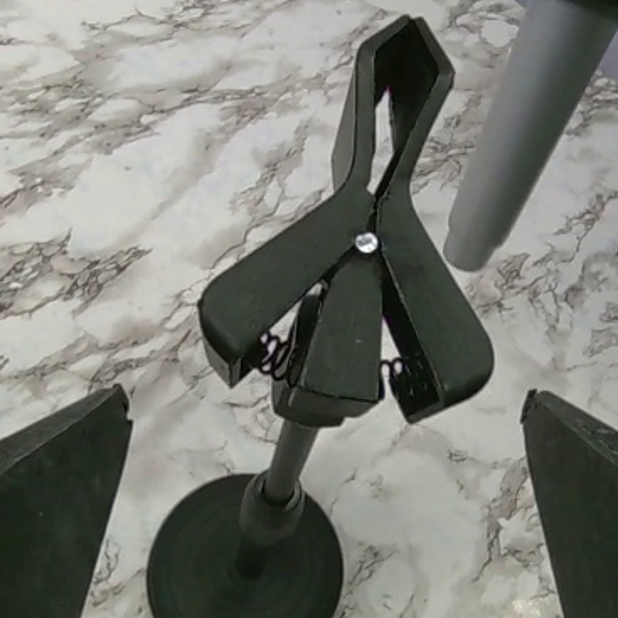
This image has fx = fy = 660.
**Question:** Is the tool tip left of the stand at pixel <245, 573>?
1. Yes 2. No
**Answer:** 2

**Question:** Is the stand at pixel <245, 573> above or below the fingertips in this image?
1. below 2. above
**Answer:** 1

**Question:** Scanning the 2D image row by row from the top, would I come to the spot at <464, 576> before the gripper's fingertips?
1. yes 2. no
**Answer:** 2

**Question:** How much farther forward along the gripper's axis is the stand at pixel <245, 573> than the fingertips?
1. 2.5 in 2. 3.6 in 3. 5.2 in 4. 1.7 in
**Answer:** 4

